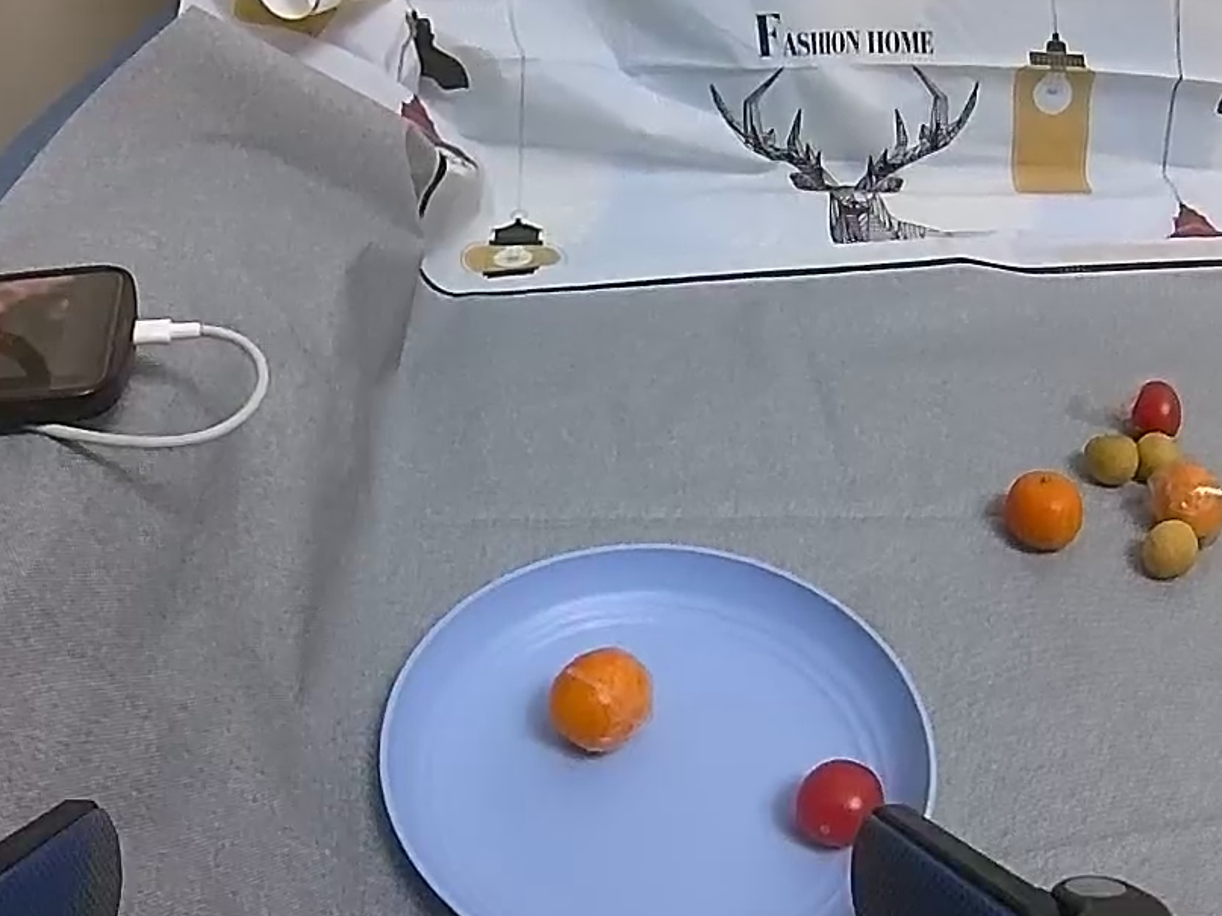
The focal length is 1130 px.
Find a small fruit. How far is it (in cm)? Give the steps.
Location: (604, 694)
Edge pixels: (563, 737), (638, 662)
Span in the image = √((638 - 563)² + (737 - 662)²) = 106 px
Real span ≈ 3.8 cm
Distance = focal length · real span / span in the image = 1130 · 3.8 / 106 = 40.5 cm
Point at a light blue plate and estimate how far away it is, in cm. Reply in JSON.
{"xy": [656, 865], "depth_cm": 37.6}
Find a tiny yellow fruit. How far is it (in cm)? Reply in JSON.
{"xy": [1169, 550], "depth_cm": 45.6}
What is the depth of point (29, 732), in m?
0.278
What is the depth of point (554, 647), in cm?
44.6
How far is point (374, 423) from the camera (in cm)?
54.0
